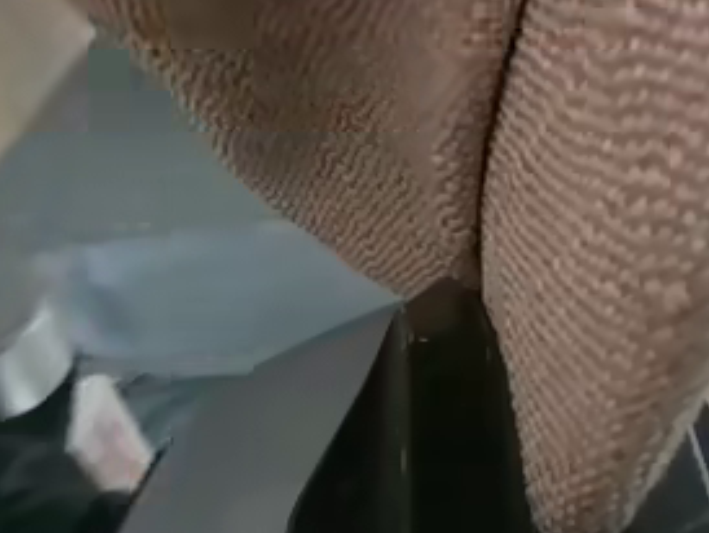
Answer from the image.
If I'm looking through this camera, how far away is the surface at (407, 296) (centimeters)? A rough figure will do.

The depth is 9 centimeters.

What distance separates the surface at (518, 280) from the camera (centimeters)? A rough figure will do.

The surface at (518, 280) sits about 7 centimeters away.

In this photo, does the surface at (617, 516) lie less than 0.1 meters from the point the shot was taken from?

Yes

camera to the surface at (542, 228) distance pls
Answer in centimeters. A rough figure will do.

About 6 centimeters.

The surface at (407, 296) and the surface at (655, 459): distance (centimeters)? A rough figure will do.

roughly 4 centimeters

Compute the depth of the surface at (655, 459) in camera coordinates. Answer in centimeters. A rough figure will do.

It's roughly 6 centimeters from the lens.

